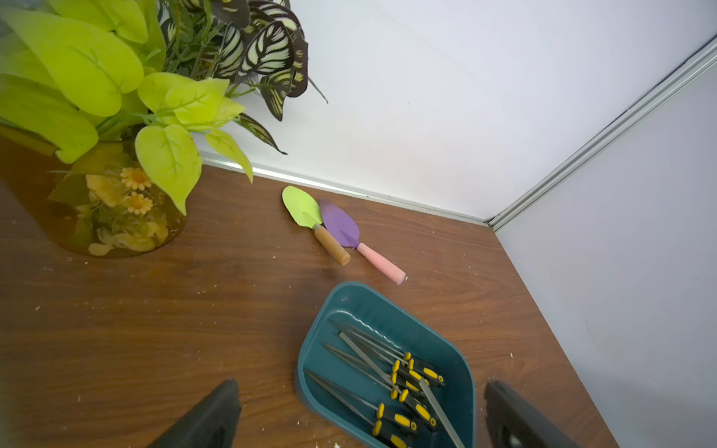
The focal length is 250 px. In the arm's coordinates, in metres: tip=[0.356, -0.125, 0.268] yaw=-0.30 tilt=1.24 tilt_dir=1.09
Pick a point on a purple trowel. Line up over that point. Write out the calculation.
Purple trowel: pixel (342, 227)
Spot straight below the gripper: below the image
Gap right in the image ≈ 0.085 m
Gap up in the image ≈ 0.327 m
Image right, in the arm's axes = (cos(yaw), sin(yaw)) = (cos(-0.30), sin(-0.30)) = (0.955, -0.296)
Image up, in the arm's axes = (-sin(yaw), cos(yaw)) = (0.296, 0.955)
Move = gap right × image right + gap up × image up = 0.085 × (0.955, -0.296) + 0.327 × (0.296, 0.955) = (0.178, 0.287) m
Goal = tip + move = (0.356, -0.125) + (0.178, 0.287) = (0.534, 0.162) m
Length of the move = √(0.178² + 0.287²) = 0.338 m
Lined up to begin with (within 0.02 m)? 0.338 ≥ 0.02, so no
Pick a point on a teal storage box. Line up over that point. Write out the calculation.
Teal storage box: pixel (354, 304)
Spot straight below the gripper: below the image
Gap right in the image ≈ 0.105 m
Gap up in the image ≈ 0.167 m
Image right, in the arm's axes = (cos(yaw), sin(yaw)) = (cos(-0.30), sin(-0.30)) = (0.955, -0.296)
Image up, in the arm's axes = (-sin(yaw), cos(yaw)) = (0.296, 0.955)
Move = gap right × image right + gap up × image up = 0.105 × (0.955, -0.296) + 0.167 × (0.296, 0.955) = (0.150, 0.128) m
Goal = tip + move = (0.356, -0.125) + (0.150, 0.128) = (0.506, 0.003) m
Length of the move = √(0.150² + 0.128²) = 0.197 m
Lined up to begin with (within 0.02 m)? 0.197 ≥ 0.02, so no
